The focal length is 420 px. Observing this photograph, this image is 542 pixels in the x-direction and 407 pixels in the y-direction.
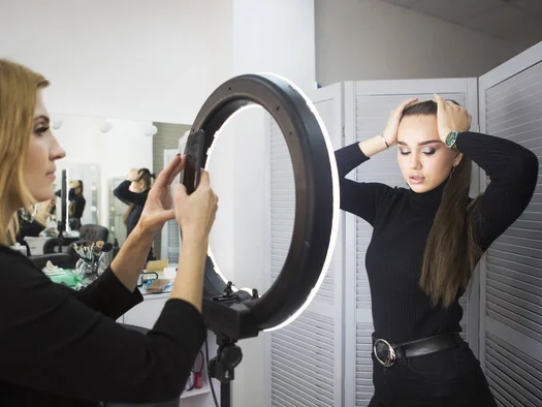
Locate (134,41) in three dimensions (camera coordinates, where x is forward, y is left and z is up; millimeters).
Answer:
(2363, 775, 918)

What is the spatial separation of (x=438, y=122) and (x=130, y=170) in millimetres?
1698

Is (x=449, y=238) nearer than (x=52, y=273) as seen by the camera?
Yes

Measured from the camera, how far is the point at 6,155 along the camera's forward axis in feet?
1.95

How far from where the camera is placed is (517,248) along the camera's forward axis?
4.89 feet

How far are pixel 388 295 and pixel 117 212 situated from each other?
64.6 inches

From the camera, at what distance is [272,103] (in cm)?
66

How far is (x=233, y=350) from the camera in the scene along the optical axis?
731mm

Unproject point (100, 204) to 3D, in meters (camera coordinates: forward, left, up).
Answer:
(2.27, 0.93, 0.00)

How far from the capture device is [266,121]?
219 cm

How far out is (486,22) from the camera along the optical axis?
11.1 feet

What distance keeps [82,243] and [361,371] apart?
5.01 feet

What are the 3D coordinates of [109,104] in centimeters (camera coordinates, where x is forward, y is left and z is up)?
(231, 90, 55)

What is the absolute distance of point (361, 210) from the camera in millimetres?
1380

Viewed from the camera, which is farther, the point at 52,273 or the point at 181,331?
the point at 52,273

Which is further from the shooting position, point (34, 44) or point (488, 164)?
point (34, 44)

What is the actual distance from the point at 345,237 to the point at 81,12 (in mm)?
1828

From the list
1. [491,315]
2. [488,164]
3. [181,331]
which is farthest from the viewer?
[491,315]

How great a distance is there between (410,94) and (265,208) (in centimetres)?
86

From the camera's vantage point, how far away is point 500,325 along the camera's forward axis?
1584 mm

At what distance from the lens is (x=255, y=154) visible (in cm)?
233

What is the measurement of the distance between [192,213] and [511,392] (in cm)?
147

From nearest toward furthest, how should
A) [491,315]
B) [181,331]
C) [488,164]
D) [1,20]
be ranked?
[181,331]
[488,164]
[491,315]
[1,20]
